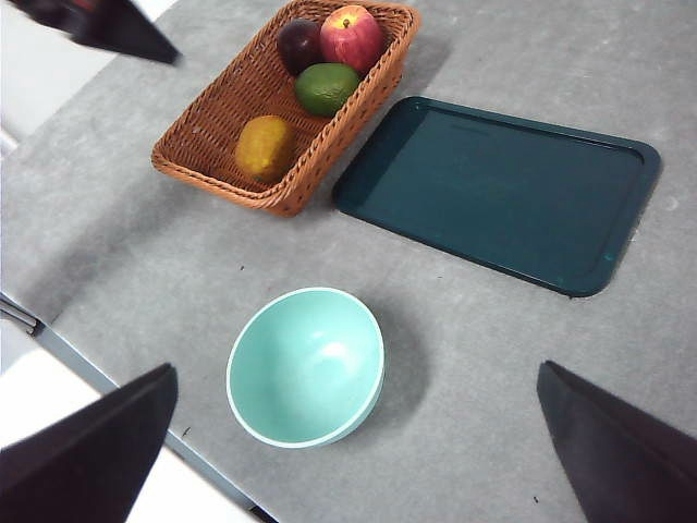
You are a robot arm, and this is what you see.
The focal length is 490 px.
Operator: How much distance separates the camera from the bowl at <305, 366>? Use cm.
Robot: Roughly 41 cm from the viewpoint.
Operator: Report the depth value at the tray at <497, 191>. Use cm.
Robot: It's 45 cm away.
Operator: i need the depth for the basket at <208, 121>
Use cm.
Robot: It's about 56 cm away.
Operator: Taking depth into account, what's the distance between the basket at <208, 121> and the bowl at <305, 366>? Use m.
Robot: Just about 0.32 m.
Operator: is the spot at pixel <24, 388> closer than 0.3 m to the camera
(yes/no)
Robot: no
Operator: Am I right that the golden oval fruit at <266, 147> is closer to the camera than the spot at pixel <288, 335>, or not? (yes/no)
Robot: no
